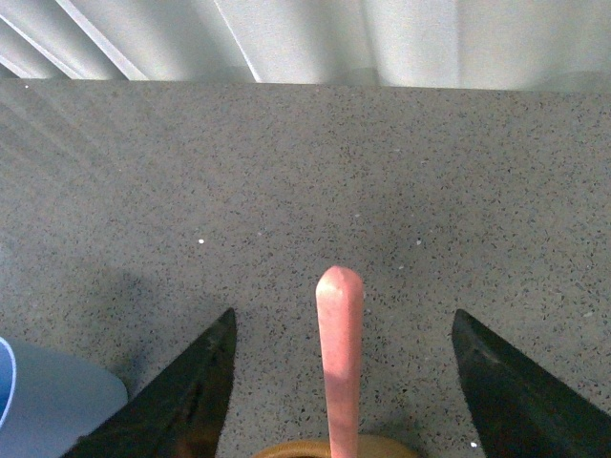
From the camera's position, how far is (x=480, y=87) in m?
0.329

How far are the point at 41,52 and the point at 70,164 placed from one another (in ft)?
0.703

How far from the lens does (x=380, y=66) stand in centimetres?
36.6

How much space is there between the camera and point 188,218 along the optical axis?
362 millimetres

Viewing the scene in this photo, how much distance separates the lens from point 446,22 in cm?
27.8

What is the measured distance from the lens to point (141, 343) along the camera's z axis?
31.5 centimetres

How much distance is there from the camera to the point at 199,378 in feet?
0.241

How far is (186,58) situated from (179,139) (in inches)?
4.43

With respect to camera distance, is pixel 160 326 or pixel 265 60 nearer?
pixel 160 326

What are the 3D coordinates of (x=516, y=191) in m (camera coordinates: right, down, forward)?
(0.153, -0.031, 0.274)

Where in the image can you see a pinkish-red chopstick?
[341, 353]

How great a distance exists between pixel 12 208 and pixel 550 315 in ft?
1.859

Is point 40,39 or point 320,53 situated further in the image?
point 40,39

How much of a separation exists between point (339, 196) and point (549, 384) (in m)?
0.257

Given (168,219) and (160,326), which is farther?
(168,219)

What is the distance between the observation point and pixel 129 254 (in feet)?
1.200

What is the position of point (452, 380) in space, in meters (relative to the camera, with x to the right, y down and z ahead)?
(0.090, 0.090, 0.233)

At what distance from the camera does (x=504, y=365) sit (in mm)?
75
